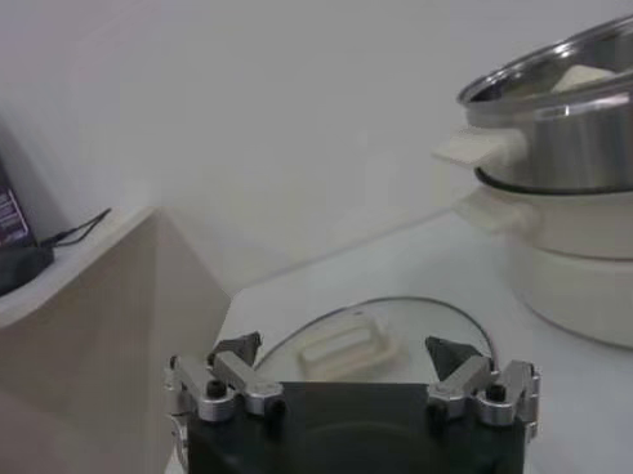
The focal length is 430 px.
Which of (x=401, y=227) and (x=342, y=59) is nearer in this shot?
(x=342, y=59)

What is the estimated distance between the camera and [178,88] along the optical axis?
2.196ft

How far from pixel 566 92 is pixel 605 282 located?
148 mm

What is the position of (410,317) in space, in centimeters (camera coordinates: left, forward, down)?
(-11.0, 49.2, 9.4)

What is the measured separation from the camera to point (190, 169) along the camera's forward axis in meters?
0.712

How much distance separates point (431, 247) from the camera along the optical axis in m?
0.622

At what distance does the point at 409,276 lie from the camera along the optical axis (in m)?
0.577

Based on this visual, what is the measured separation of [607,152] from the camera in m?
0.262

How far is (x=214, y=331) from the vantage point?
0.817m

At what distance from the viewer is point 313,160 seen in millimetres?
697

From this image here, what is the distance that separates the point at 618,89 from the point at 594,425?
229mm

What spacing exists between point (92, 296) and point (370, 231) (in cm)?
53.1

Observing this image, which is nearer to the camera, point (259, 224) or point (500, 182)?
point (500, 182)

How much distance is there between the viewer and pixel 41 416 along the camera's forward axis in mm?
896

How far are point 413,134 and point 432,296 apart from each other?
0.286 meters

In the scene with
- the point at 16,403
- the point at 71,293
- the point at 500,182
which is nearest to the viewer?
the point at 500,182

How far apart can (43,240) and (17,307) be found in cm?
38.6

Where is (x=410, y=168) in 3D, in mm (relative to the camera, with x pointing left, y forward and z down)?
(-155, 694, -113)

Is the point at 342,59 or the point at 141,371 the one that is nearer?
the point at 342,59

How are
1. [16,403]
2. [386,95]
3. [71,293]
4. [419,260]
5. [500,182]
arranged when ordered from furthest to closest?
[16,403]
[71,293]
[386,95]
[419,260]
[500,182]

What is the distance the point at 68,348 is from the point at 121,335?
114mm

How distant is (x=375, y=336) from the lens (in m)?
0.421

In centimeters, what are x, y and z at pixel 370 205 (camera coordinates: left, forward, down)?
(-9.3, 71.9, -5.4)
